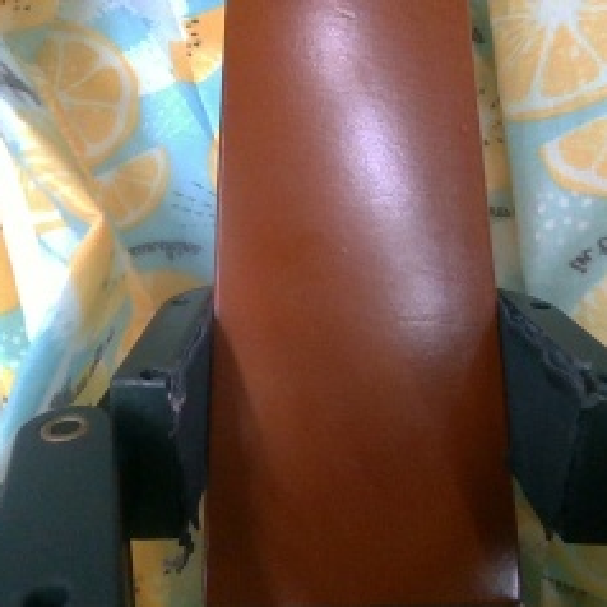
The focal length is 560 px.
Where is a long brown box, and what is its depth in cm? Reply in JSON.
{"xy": [360, 503], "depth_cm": 7.9}
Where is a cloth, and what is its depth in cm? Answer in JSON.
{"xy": [26, 281], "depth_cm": 13.1}
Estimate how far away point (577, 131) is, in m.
0.115
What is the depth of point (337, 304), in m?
0.090
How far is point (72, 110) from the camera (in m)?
0.164
